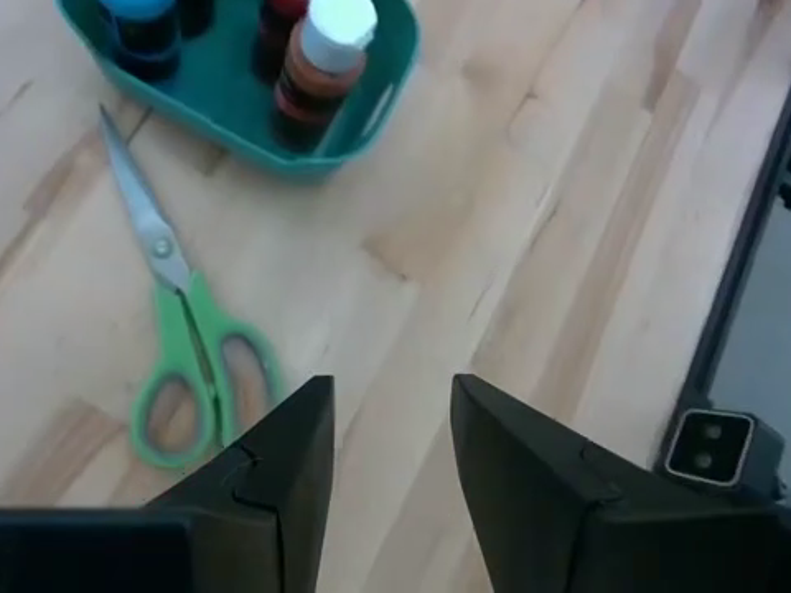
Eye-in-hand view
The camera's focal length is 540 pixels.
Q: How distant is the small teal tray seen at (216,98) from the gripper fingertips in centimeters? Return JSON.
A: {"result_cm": 23.6}
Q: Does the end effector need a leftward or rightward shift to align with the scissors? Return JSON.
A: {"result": "left"}
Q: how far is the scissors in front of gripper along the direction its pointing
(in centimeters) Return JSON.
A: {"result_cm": 14.8}
